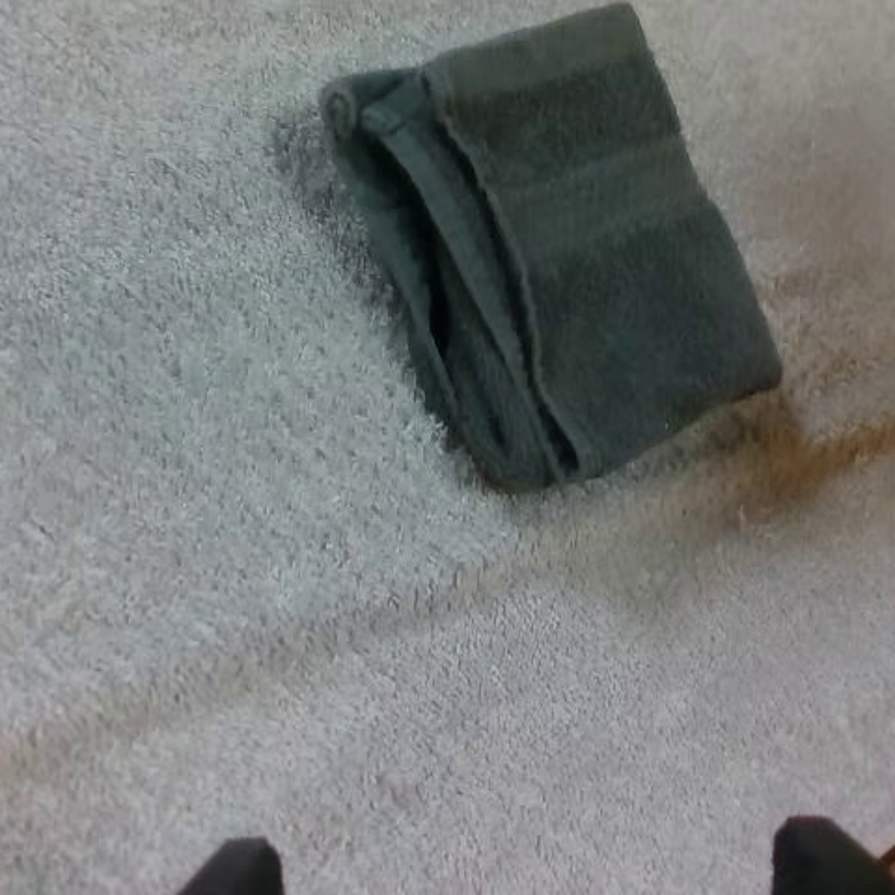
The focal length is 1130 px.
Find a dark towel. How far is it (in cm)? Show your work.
Pixel: (554, 243)
Endpoints: (476, 46), (632, 457)
Apparent size = sqrt((632 - 476)**2 + (457 - 46)**2) = 440 px
Real size ~ 13.6 cm
Depth = focal length * real size / apparent size = 1130 * 13.6 / 440 = 34.9 cm
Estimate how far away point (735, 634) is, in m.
0.392
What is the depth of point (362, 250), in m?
0.365
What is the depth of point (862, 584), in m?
0.432
